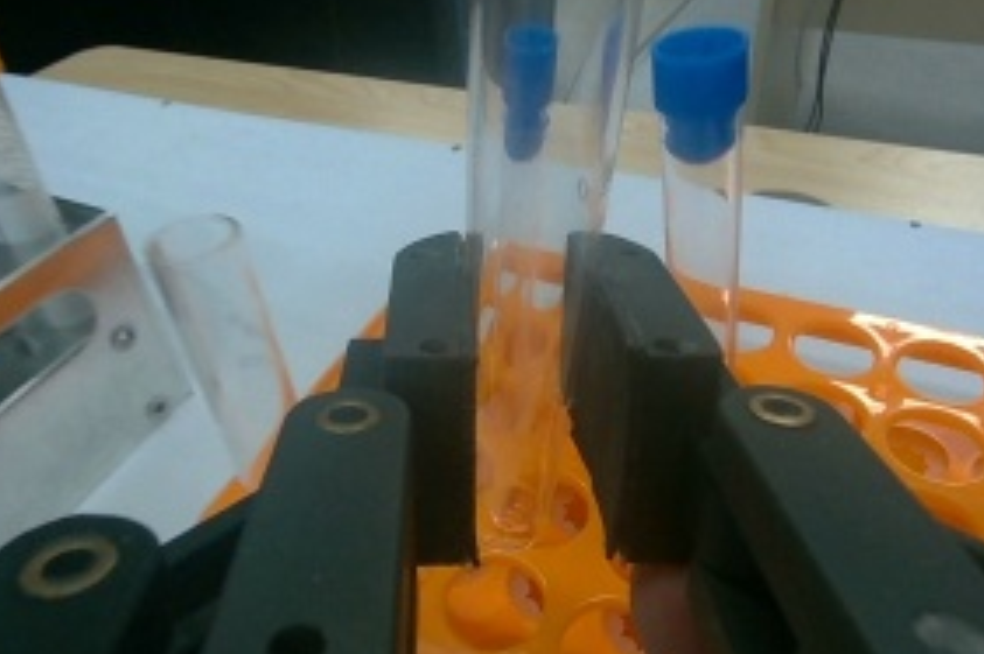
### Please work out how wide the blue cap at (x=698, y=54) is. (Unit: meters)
0.014

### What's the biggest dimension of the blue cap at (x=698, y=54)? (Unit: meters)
0.022

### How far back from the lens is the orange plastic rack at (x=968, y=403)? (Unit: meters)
0.165

